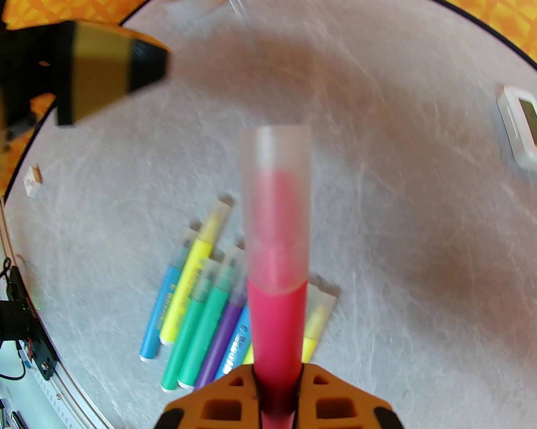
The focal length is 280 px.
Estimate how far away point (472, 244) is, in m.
0.184
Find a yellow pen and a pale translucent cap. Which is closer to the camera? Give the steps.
Yellow pen: pixel (211, 230), depth ~ 22.8 cm
Pale translucent cap: pixel (275, 154), depth ~ 5.1 cm
Depths: 5.1 < 22.8
Closer: pale translucent cap
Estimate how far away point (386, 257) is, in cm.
20.1
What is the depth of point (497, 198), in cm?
18.3
